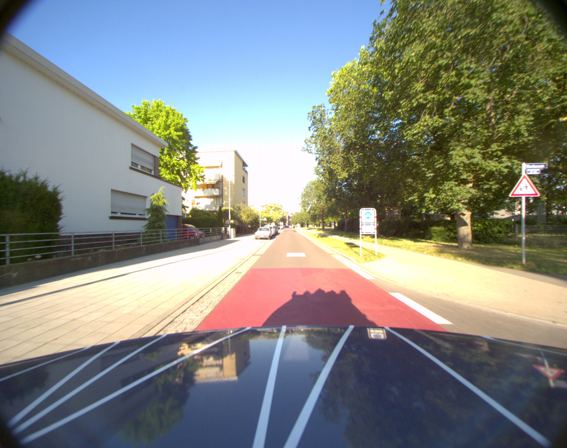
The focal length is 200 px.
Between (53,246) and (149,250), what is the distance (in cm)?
344

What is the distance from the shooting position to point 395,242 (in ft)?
47.0

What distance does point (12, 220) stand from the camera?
5.09m

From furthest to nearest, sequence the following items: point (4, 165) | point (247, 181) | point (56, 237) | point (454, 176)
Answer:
point (247, 181), point (454, 176), point (4, 165), point (56, 237)

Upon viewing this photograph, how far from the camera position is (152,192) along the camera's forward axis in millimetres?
13998

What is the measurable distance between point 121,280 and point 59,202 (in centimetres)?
308

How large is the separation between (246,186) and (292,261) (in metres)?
38.4

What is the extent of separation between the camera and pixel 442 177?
874 centimetres

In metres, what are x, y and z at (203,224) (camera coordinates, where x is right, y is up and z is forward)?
(-8.94, 0.17, 21.94)

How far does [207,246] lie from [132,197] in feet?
18.1

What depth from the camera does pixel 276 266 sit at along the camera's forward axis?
842cm

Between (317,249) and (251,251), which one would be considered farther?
(317,249)

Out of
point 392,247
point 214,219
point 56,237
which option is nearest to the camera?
point 56,237

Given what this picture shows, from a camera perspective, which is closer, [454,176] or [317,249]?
[454,176]

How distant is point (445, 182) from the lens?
9.15 m

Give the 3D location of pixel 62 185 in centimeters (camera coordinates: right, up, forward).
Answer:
(-941, 173, 843)

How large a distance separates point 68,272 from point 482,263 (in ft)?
45.2

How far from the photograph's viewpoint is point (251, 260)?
10130 mm

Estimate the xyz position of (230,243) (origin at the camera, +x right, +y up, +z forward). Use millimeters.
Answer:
(-4738, -1494, 17253)

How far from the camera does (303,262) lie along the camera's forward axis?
29.7 ft

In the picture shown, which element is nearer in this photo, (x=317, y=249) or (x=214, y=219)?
(x=317, y=249)

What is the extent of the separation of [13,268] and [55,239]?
1051 millimetres

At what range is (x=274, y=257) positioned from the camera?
11.0m
